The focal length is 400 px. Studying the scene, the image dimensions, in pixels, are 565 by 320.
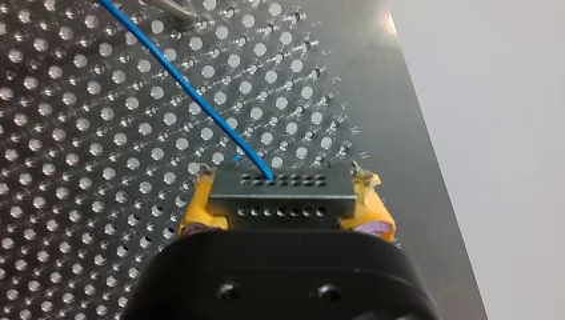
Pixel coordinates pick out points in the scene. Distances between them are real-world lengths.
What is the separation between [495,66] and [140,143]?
30.4cm

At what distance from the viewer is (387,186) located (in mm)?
342

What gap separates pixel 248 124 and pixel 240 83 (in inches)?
1.30

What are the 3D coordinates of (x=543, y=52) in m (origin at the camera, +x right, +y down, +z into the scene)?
(0.221, -0.101, 0.343)

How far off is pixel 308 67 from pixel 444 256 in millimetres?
204

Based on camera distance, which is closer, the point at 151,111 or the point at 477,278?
the point at 151,111

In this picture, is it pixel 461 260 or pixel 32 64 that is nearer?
pixel 32 64

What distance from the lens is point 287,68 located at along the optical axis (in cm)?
31.6

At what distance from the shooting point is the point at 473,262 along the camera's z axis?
37.9 centimetres

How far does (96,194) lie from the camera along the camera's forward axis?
1.104ft

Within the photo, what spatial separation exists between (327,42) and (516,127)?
7.40 inches

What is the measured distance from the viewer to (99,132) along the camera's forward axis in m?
0.33

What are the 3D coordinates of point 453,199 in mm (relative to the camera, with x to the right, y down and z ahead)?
(154, 26, 366)

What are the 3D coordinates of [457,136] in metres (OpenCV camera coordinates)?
(0.153, -0.030, 0.354)

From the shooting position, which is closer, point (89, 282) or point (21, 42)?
point (21, 42)

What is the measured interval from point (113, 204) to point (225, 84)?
0.454 feet

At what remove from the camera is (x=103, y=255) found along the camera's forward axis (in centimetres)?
34.8

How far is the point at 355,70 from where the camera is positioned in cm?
31.7

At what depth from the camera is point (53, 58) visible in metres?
0.31

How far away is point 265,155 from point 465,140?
0.18 m

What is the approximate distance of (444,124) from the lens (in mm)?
351
